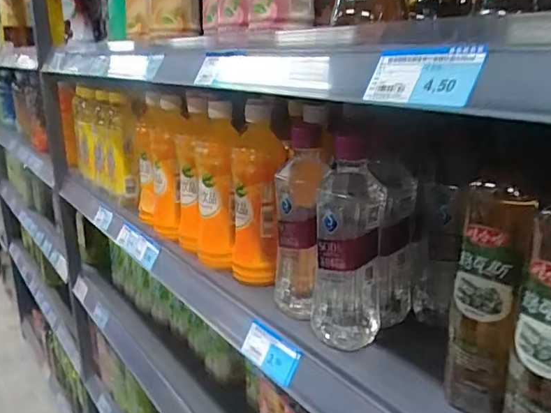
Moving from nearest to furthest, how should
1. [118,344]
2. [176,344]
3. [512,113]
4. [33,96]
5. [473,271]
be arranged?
[512,113], [473,271], [176,344], [118,344], [33,96]

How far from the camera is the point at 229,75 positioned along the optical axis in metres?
0.55

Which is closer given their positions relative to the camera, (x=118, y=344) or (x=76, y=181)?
(x=118, y=344)

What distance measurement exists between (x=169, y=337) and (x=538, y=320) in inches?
30.68

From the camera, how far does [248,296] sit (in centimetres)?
60.7

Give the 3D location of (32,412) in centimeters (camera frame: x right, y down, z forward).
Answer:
(-102.6, 87.1, 217.3)

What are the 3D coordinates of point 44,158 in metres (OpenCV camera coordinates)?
(-0.650, -0.135, 1.442)

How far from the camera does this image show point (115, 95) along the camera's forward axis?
938 millimetres

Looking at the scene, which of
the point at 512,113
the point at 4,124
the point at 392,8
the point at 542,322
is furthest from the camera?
the point at 4,124

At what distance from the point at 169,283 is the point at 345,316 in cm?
28.1

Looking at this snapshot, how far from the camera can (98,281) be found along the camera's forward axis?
1.24m

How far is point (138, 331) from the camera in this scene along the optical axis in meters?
1.03

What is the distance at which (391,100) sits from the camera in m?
0.33

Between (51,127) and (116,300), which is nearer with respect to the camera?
(116,300)

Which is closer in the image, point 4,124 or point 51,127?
point 51,127

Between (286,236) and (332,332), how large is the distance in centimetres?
10.5

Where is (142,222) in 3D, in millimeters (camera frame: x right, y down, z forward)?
(-219, 26, 847)

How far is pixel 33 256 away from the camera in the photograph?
213.9cm

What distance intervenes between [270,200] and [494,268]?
0.953 feet

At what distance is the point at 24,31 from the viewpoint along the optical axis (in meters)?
1.67

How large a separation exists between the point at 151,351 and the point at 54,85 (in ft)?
2.20

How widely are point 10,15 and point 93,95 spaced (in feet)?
3.24

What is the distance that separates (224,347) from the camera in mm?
799
